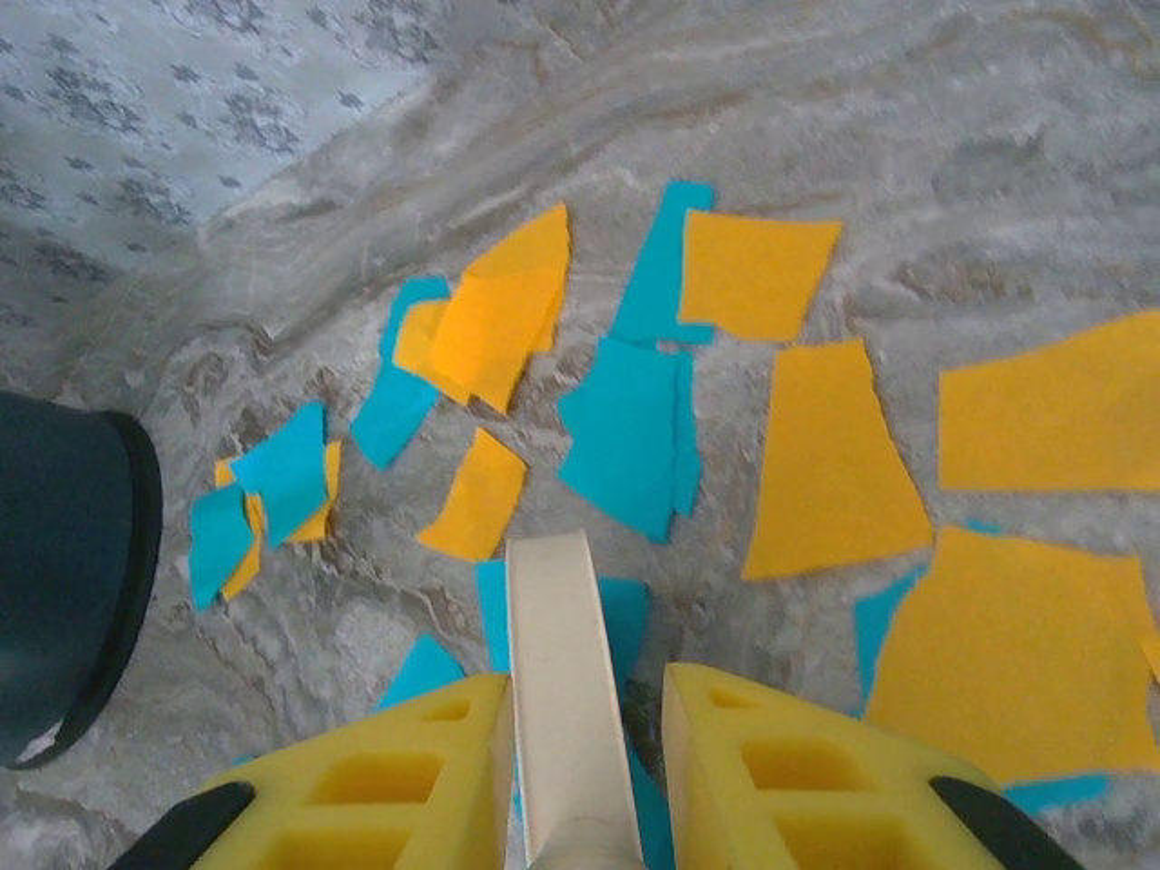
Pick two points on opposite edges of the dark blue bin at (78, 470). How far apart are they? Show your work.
True size ≈ 19.4 cm
Opposite edges: (80, 412), (80, 734)
Apparent size = 734 - 412 = 322 px
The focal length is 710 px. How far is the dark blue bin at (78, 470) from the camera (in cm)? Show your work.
Distance = focal length · true size / apparent size = 710 · 19.4 / 322 = 42.8 cm
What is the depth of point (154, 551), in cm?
41.9
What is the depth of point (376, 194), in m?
0.40
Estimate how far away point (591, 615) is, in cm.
16.3
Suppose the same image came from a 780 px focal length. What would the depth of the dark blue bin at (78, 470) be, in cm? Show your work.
Distance = focal length · true size / apparent size = 780 · 19.4 / 322 = 47.0 cm
